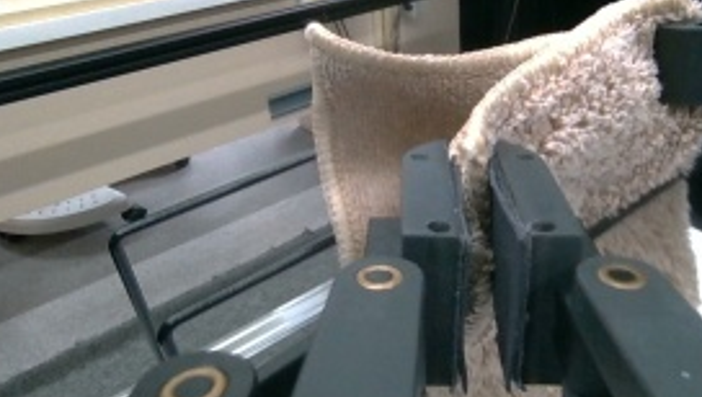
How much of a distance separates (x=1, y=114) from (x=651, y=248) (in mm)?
1263

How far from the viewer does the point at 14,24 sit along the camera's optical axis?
3.412ft

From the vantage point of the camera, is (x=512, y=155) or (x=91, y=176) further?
(x=91, y=176)

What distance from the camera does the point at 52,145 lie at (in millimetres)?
1219

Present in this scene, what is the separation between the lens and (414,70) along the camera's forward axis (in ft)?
0.46

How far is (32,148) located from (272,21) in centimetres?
58.2

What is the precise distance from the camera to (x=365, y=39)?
1.47 meters

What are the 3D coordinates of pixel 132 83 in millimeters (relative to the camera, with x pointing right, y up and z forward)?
(-470, 252, 1250)

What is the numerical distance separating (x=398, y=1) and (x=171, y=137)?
619mm

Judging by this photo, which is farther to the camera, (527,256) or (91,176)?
(91,176)

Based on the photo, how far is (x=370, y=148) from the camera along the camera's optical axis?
5.96 inches

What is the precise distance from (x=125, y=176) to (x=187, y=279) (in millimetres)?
321

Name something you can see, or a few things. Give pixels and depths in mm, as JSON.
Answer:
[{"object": "fluffy cloth", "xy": [584, 119], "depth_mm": 118}]

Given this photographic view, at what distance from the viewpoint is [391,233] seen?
9.1cm

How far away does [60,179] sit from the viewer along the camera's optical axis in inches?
49.43

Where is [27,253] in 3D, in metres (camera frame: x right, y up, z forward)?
(-0.884, -0.148, 1.644)

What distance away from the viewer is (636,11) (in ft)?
0.46
